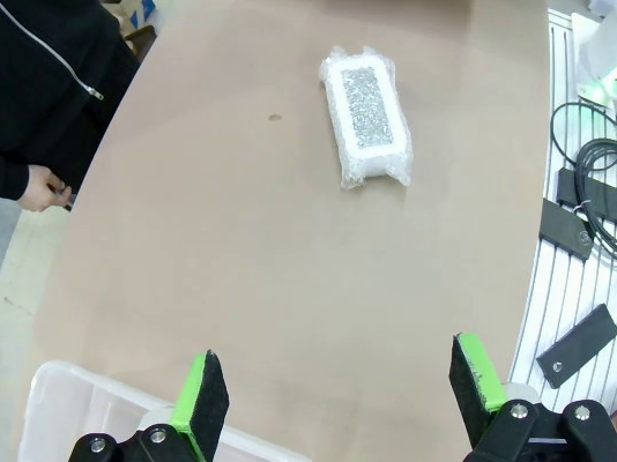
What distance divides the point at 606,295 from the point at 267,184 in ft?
1.860

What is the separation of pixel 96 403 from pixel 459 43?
0.695m

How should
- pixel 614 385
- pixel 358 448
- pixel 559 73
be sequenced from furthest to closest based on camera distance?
pixel 559 73
pixel 614 385
pixel 358 448

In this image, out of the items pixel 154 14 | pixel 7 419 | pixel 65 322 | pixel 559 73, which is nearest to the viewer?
pixel 65 322

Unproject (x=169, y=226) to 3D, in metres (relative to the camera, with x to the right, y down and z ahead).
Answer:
(-0.174, -0.005, 0.502)

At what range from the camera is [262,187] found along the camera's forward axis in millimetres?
504

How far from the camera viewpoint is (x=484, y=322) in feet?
1.437

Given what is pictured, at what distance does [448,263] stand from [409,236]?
56 millimetres

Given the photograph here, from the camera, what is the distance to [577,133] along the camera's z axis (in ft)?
2.097

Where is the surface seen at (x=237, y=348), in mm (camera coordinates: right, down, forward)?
(-81, 133, 457)

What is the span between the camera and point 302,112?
0.526 m

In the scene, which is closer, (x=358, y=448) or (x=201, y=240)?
(x=358, y=448)

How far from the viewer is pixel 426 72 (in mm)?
527

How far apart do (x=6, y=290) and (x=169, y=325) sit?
58.91 inches

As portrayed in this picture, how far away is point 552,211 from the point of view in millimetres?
592

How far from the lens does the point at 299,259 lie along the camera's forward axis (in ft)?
1.567

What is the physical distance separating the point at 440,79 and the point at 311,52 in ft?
0.600

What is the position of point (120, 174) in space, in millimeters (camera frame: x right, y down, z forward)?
(-256, -77, 529)

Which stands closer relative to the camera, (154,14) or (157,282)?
(157,282)

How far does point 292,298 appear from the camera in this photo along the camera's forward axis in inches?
18.35

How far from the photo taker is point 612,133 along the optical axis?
0.634m

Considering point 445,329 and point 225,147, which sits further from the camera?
point 225,147

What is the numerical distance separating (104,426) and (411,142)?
1.732 feet
